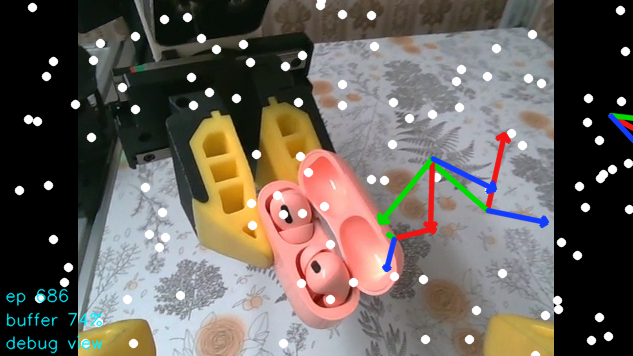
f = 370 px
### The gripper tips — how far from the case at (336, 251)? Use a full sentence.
From the fingertips, the distance to the case at (336, 251) comes to 5.1 centimetres.

